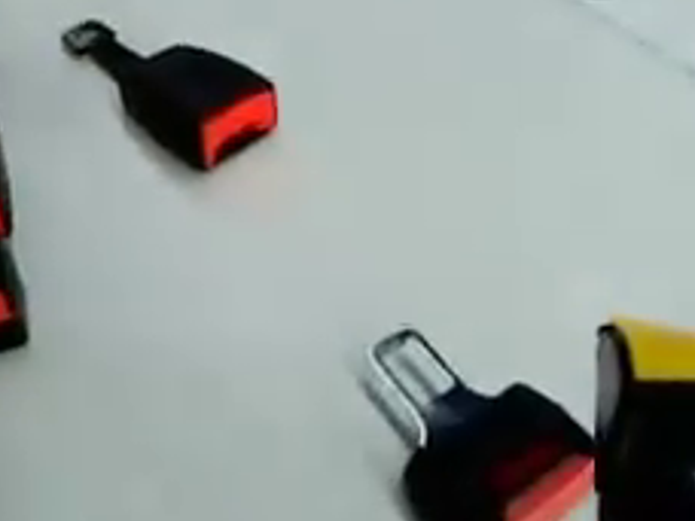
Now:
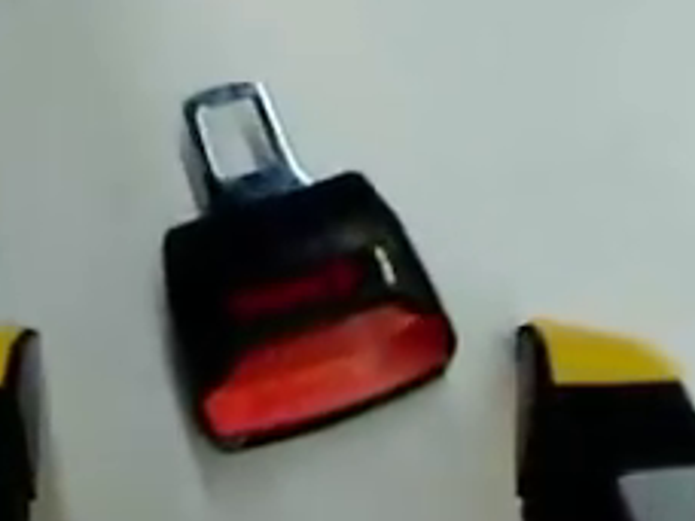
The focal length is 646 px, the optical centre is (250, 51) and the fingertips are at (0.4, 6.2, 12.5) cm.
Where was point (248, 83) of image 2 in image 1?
[410, 330]
